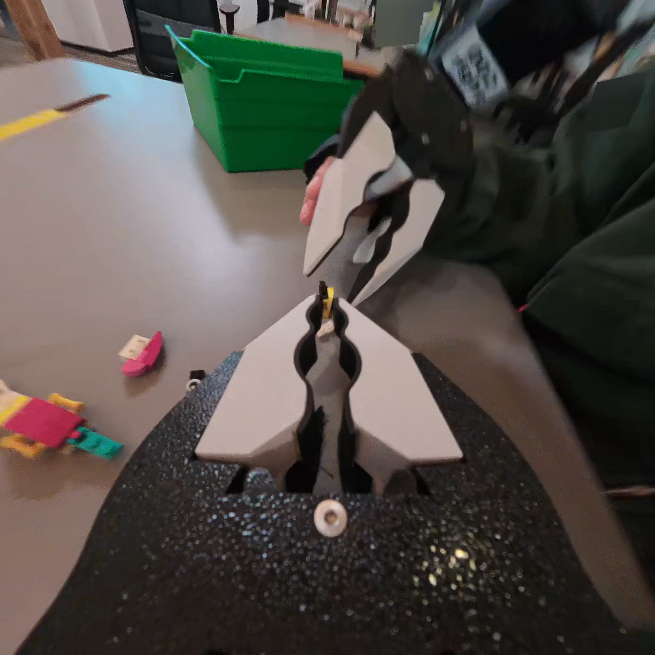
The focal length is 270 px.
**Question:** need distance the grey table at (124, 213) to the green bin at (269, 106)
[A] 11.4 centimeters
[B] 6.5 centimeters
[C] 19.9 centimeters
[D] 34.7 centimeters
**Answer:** [C] 19.9 centimeters

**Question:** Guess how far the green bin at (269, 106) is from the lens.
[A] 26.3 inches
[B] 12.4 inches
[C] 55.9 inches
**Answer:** [B] 12.4 inches

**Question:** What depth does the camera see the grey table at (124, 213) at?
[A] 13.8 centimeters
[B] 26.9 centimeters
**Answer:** [B] 26.9 centimeters

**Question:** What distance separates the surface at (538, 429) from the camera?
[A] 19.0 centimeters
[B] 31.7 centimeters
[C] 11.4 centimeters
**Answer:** [A] 19.0 centimeters

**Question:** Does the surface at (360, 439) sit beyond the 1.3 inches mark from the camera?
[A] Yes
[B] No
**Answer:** [A] Yes

